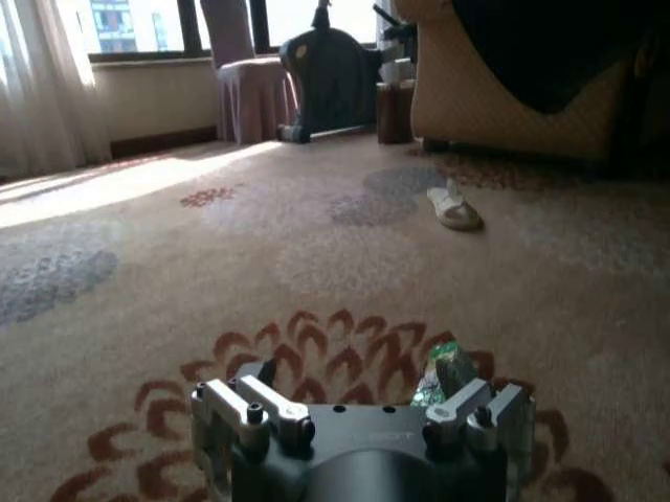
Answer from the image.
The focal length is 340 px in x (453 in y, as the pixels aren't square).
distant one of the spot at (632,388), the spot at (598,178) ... the spot at (598,178)
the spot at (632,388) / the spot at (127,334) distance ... 755 millimeters
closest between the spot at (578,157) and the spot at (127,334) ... the spot at (127,334)
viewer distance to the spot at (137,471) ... 377 millimeters
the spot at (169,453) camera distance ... 391 millimeters
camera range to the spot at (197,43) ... 2825 millimeters
